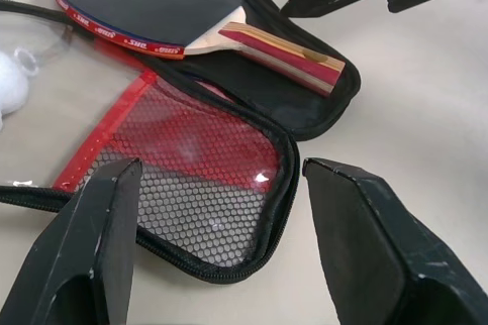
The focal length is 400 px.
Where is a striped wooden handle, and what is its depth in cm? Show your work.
Location: (310, 69)
Opposite edges: (224, 27), (336, 80)
Apparent size = sqrt((336 - 224)^2 + (80 - 27)^2) = 124 px
Actual size: about 8.9 cm
Distance from the camera = focal length * actual size / apparent size = 400 * 8.9 / 124 = 28.7 cm
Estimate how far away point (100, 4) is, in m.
0.287
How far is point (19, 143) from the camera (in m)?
0.218
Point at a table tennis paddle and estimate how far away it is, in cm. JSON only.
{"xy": [174, 24], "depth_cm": 28.8}
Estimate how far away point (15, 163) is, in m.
0.209
